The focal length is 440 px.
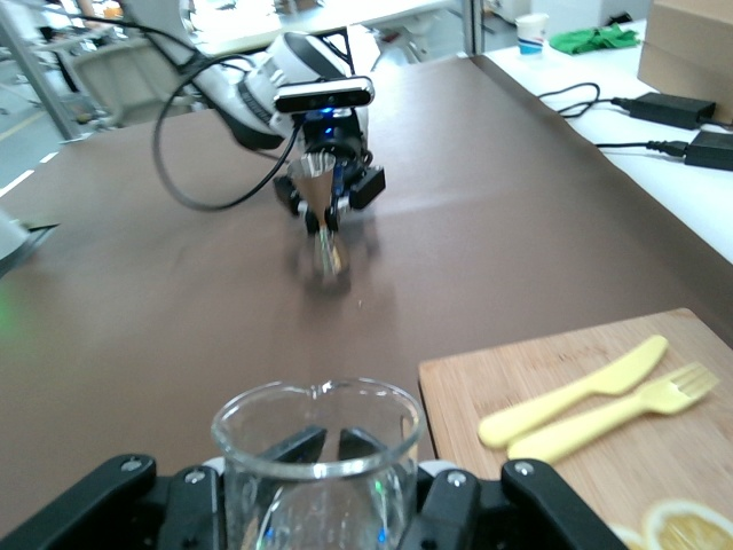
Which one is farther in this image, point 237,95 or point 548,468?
point 237,95

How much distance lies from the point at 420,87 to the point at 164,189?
630 mm

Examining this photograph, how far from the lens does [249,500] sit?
99 millimetres

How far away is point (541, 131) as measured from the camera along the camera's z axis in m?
0.750

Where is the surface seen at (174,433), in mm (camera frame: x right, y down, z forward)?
(-175, 141, 395)

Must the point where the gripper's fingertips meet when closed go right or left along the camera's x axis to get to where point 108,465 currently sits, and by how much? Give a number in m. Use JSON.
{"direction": "left", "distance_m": 0.048}

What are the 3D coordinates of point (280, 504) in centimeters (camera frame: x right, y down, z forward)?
(-2.0, 5.0, 9.7)

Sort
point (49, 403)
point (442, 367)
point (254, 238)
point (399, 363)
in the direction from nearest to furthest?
point (442, 367) → point (399, 363) → point (49, 403) → point (254, 238)

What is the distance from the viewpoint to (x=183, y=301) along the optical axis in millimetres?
548

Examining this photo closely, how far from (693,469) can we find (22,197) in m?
1.219

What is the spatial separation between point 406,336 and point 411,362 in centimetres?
3.5

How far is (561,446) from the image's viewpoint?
0.296 m

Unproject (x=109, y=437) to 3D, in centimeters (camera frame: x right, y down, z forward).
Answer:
(-24.0, 14.8, 40.5)

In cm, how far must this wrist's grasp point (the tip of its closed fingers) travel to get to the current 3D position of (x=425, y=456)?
19.3

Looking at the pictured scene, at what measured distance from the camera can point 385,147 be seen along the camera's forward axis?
815 mm

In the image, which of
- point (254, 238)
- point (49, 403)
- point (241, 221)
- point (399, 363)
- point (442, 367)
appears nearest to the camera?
point (442, 367)

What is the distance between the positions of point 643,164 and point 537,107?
285 millimetres

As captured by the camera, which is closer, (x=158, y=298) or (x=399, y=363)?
(x=399, y=363)

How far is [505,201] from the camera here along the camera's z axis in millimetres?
597

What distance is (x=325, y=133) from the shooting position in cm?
47.5

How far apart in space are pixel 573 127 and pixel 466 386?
0.576 m

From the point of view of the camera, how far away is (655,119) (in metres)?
0.702

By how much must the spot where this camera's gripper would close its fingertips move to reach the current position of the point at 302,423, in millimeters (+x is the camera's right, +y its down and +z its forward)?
(-10, -14, -25)

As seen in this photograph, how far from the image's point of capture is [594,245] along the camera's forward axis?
0.493 m

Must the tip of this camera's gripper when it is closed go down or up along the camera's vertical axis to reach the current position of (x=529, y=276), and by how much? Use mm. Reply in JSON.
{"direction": "up", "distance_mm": 60}

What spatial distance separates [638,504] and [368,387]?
22.1cm

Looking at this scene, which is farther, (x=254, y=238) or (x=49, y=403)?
(x=254, y=238)
